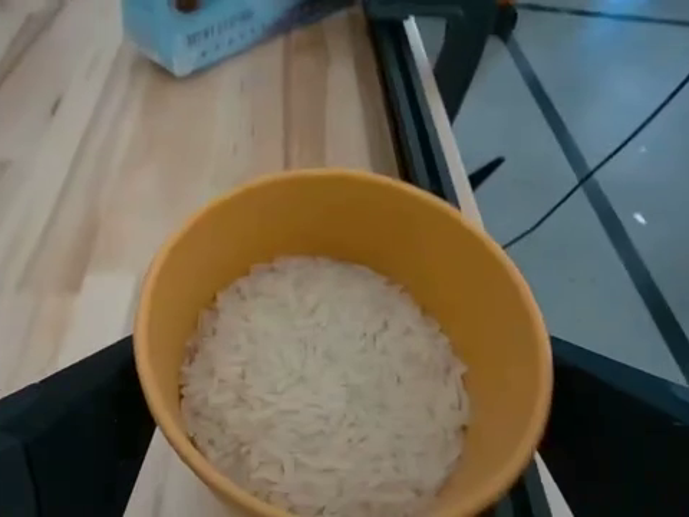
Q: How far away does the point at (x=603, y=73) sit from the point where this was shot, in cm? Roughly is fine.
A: 211
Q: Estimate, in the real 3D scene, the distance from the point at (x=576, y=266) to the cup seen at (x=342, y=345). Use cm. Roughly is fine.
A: 142
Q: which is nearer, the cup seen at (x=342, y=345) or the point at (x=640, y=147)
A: cup seen at (x=342, y=345)
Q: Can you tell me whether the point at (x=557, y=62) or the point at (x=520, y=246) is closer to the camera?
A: point at (x=520, y=246)
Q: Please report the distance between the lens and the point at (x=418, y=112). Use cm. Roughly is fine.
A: 28
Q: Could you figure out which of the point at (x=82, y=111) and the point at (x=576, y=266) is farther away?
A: point at (x=576, y=266)
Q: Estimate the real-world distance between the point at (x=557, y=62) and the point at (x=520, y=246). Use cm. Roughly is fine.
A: 117
